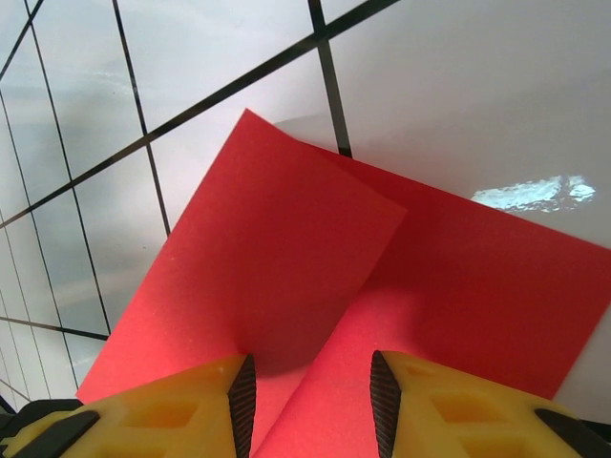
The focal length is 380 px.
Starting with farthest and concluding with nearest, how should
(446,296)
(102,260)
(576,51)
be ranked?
1. (102,260)
2. (446,296)
3. (576,51)

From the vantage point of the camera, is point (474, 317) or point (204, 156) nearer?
point (474, 317)

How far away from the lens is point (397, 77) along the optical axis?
0.291 feet

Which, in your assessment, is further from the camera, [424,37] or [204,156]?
[204,156]

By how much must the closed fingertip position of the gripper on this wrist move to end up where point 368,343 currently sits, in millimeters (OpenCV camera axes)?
(15, -4, 11)

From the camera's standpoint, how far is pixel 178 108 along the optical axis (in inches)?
5.75

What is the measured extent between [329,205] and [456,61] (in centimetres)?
4.3

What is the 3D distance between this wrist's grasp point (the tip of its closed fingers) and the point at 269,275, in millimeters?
27

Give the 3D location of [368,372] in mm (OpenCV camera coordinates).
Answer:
(18, 39, 106)

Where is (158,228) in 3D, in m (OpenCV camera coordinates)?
(-0.068, -0.002, 0.173)

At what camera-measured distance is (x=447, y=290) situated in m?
0.090

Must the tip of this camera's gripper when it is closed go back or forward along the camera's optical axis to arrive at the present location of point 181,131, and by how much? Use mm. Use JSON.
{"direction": "forward", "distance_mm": 55}

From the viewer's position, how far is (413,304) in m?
0.095

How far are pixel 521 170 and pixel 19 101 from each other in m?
0.320

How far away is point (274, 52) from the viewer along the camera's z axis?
0.111 m

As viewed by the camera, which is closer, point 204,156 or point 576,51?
point 576,51

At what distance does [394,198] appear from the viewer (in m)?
0.094

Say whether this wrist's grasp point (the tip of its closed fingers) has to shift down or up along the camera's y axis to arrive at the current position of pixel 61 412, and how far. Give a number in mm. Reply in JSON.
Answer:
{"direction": "down", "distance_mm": 40}

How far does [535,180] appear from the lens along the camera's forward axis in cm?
7.5

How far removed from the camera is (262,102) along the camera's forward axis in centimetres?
11.8

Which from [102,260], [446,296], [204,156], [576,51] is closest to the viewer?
[576,51]

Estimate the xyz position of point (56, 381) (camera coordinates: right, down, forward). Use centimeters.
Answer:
(-23.0, 13.7, 34.5)

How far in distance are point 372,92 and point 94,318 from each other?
9.53 inches

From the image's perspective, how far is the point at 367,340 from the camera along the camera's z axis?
0.104 m

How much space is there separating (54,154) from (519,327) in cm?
27.1

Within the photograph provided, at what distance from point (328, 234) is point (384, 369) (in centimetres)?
3.5

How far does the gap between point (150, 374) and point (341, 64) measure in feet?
0.329
